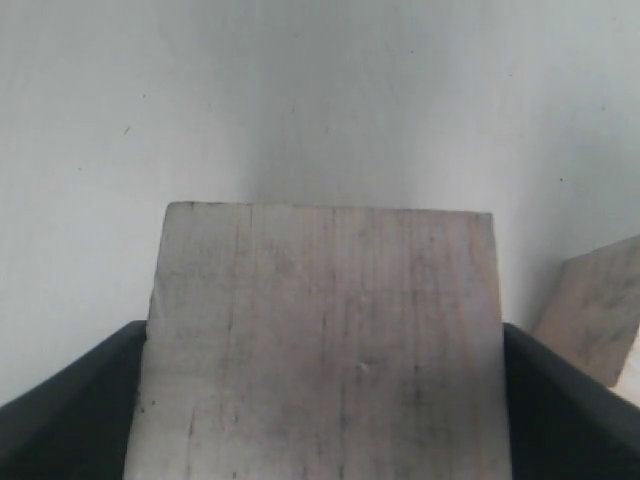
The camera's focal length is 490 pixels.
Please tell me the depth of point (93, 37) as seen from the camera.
21.8 centimeters
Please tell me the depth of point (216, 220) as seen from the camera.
11.9 centimeters
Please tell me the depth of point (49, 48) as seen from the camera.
21.4 centimeters
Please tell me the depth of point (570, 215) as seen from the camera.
22.5 centimeters
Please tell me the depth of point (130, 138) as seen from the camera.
20.7 centimeters
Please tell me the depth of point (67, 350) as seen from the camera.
18.1 centimeters
